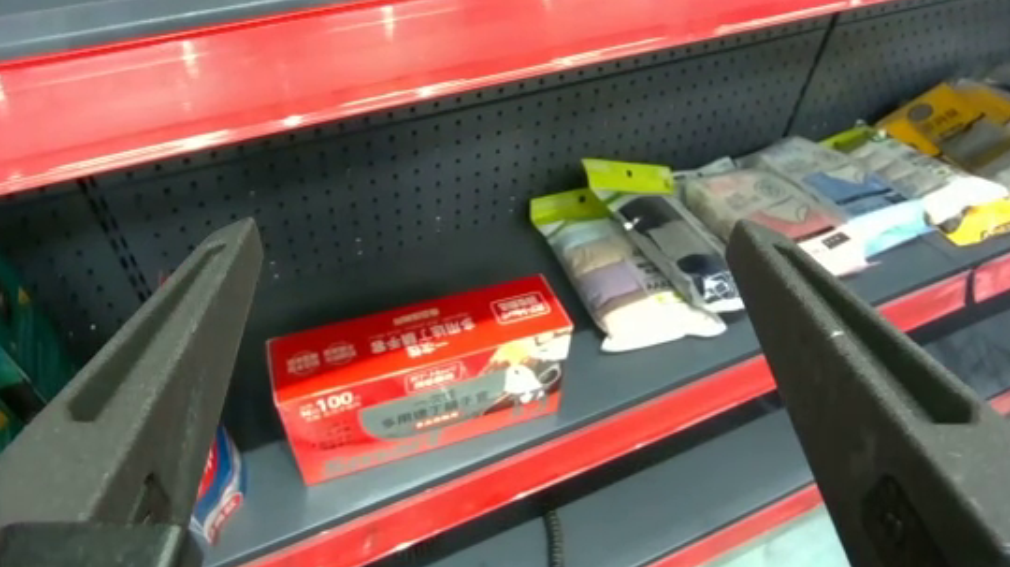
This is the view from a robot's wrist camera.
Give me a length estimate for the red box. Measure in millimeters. 235
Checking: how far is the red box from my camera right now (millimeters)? 470
